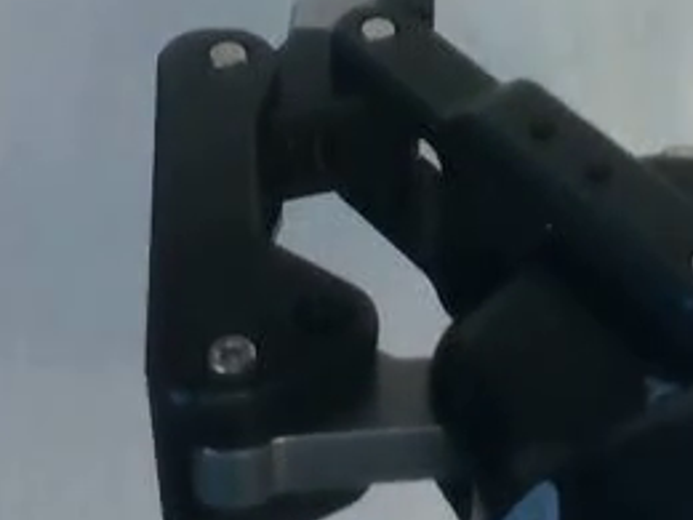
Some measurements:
The surface at (115, 76) — depth? 412 mm
The surface at (670, 60) — depth? 386 mm
The surface at (155, 4) — depth? 397 mm
The surface at (526, 4) — depth? 381 mm
The surface at (81, 92) — depth? 417 mm
The surface at (6, 57) — depth? 413 mm
What's the distance to the surface at (59, 22) from the camera position? 404 mm
How far does the surface at (59, 22) sit from the surface at (115, 76)? 19 mm
